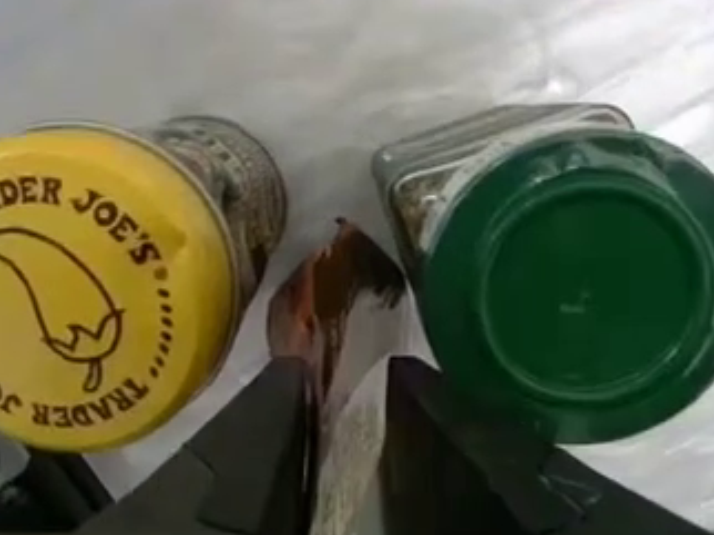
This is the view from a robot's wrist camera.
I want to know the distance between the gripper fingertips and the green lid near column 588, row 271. 3.8 cm
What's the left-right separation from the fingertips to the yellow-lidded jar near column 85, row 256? left 3.7 cm
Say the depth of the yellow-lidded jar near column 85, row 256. 9.9 cm
